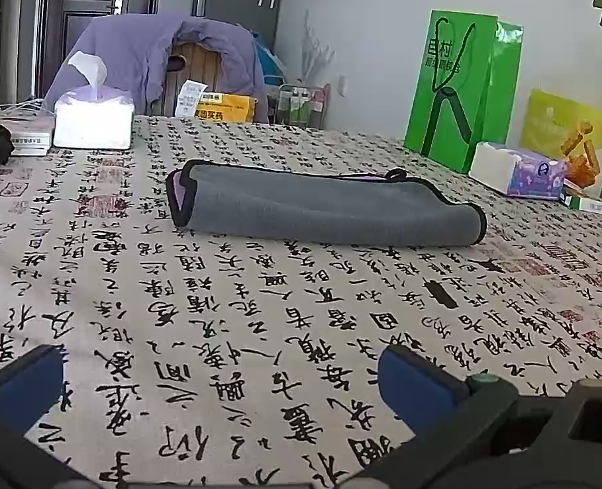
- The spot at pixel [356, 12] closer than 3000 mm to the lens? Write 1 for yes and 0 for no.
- 1
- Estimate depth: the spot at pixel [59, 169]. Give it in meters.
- About 0.490 m.
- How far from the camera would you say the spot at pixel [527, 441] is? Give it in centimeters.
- I'd estimate 8.8 cm.
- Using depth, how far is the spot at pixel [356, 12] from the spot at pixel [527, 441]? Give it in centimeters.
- Best guess: 223.6 cm.
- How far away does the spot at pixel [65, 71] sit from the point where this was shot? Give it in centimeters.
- 108.0 cm.
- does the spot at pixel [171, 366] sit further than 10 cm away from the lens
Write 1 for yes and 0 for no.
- 1
